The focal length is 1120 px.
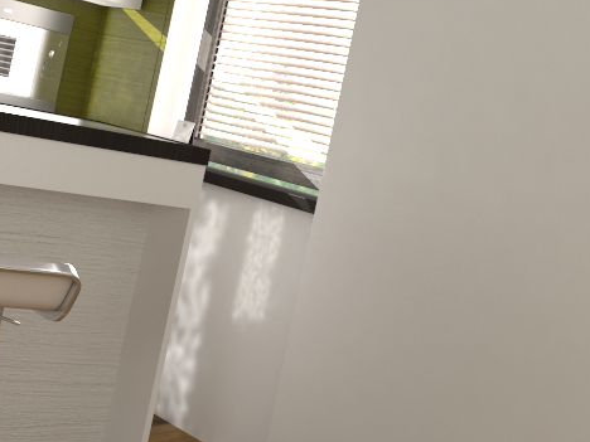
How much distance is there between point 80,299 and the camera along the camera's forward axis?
356 centimetres

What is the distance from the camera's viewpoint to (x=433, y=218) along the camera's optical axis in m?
3.50

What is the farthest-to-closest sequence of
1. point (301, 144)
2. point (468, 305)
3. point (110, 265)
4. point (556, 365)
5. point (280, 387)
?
point (301, 144)
point (280, 387)
point (110, 265)
point (468, 305)
point (556, 365)

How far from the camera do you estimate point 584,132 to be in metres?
3.12

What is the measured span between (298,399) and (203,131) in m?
1.49

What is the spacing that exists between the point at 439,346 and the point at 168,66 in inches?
80.2

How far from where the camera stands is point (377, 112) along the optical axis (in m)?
3.71

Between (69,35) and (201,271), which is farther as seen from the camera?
(69,35)

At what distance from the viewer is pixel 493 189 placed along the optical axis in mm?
3338

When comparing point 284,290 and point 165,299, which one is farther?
point 284,290

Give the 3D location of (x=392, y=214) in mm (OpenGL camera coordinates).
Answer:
(315, 22, -3621)

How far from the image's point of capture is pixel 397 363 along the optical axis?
11.6 feet

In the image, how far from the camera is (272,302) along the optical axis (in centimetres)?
416

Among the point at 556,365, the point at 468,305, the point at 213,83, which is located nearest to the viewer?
the point at 556,365

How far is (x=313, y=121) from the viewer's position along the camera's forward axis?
438 cm

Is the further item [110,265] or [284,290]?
[284,290]

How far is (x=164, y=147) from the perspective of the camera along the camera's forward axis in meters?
3.40

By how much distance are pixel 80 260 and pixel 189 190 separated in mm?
409

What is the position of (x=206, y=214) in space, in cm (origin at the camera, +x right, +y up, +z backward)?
(-36, 3, -451)

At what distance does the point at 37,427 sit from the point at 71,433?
13 cm

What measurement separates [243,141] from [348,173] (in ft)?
3.25

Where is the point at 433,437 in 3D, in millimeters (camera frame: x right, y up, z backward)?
(413, -646, -3421)

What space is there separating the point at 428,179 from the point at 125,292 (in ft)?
3.43
